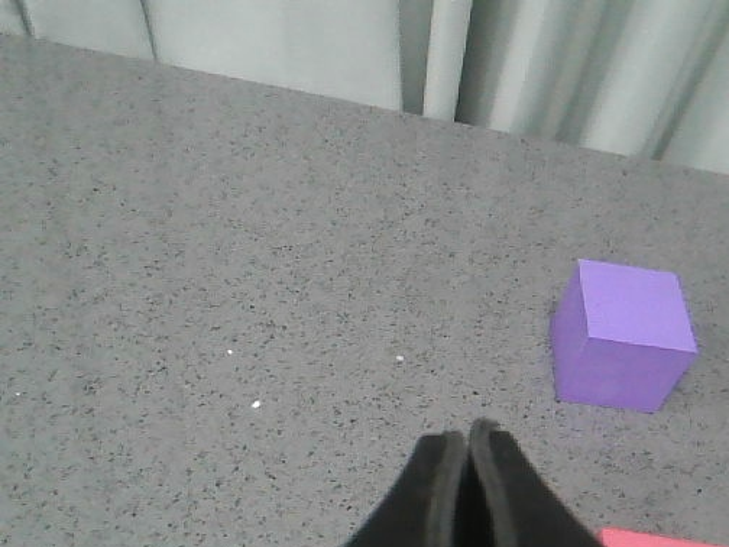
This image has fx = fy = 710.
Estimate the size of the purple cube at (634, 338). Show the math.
Actual span ~ 9.0 cm
Endpoints: (552, 327), (697, 347)
Span in the image = sqrt((697 - 552)**2 + (347 - 327)**2) = 146 px
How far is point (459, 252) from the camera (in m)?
0.491
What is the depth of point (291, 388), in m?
0.391
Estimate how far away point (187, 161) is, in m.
0.500
